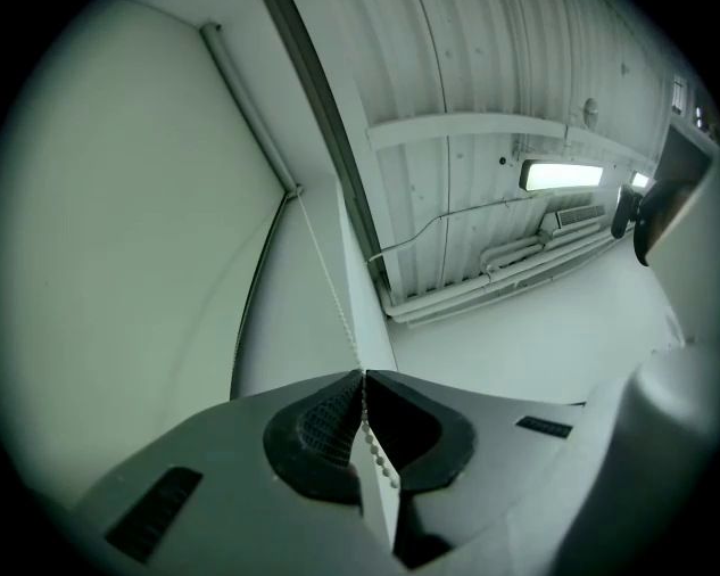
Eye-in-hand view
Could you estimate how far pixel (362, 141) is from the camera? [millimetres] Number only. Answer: 623
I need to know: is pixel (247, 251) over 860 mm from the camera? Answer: Nope.
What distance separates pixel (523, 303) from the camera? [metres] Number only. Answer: 1.474
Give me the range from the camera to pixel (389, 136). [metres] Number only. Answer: 0.611
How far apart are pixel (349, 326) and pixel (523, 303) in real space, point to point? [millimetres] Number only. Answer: 2225
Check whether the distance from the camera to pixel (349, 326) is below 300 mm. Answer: Yep.
